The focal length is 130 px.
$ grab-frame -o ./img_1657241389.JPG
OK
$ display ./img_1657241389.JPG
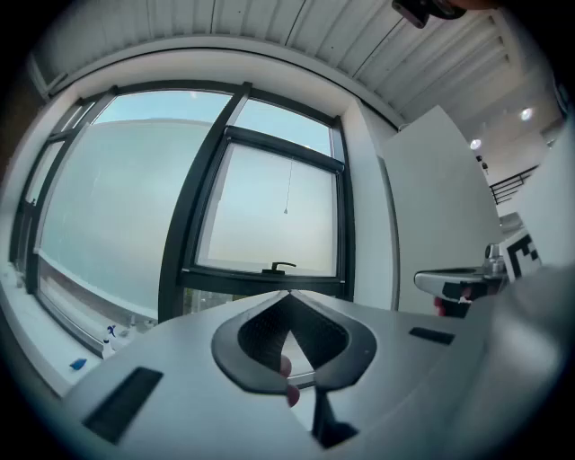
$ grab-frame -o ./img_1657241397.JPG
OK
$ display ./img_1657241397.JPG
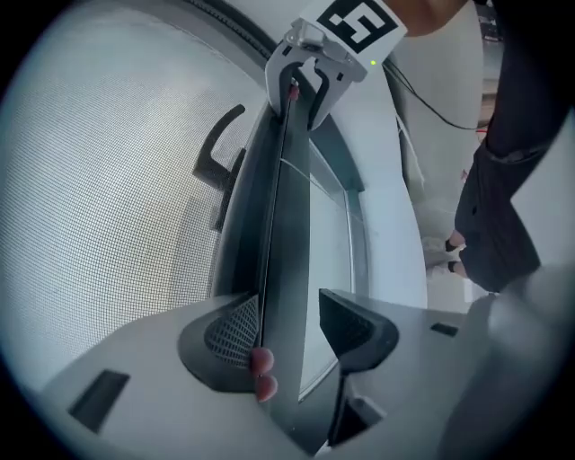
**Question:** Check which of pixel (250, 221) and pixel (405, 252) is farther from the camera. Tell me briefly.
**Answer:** That would be pixel (405, 252).

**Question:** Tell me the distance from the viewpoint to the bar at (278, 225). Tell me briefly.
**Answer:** Its depth is about 0.115 m.

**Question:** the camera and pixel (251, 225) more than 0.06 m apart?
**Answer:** Yep

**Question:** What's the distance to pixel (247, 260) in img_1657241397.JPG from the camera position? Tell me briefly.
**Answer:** It's about 0.096 m away.

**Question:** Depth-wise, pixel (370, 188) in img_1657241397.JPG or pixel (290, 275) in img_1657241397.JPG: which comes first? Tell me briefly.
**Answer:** Pixel (290, 275) in img_1657241397.JPG, I think.

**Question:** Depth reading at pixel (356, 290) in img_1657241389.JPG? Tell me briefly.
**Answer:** 0.709 m.

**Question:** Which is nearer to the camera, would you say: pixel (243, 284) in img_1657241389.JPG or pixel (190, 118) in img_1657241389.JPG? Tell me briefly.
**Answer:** I'd say pixel (243, 284) in img_1657241389.JPG.

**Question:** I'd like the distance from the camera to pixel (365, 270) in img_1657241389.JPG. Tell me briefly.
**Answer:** 0.681 m from the camera.

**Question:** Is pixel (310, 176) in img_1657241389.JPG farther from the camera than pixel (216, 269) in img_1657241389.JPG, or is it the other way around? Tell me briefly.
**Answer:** Pixel (310, 176) in img_1657241389.JPG sits farther back.

